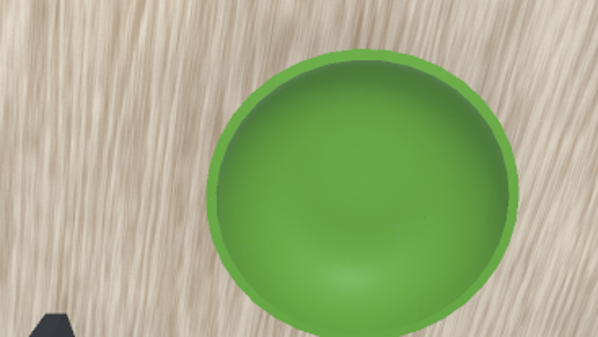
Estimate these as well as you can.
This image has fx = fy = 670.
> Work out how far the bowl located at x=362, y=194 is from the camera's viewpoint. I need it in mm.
217 mm, roughly.
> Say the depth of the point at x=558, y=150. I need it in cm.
About 21.4 cm from the camera.
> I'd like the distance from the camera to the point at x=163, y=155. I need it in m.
It's 0.220 m away.
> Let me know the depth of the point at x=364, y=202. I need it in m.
0.218 m, roughly.
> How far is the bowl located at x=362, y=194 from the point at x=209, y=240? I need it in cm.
Straight line: 5.5 cm.
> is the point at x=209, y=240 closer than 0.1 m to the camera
No
